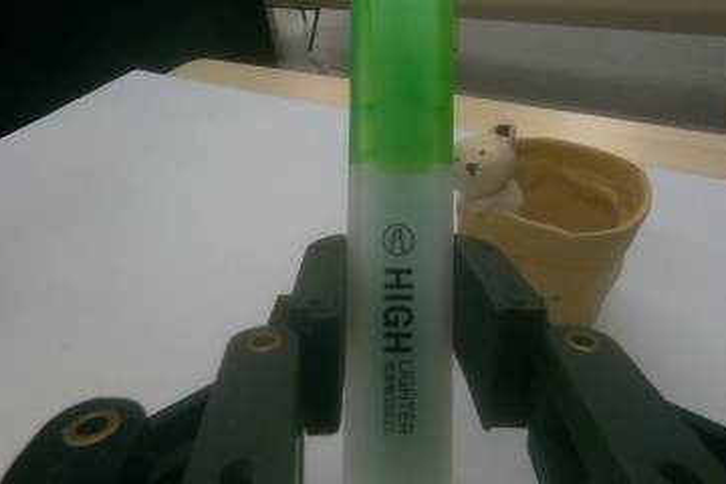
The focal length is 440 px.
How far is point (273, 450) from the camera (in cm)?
4.8
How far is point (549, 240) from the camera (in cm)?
17.4
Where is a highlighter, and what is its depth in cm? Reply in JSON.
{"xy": [398, 434], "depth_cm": 8.2}
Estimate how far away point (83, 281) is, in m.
0.298
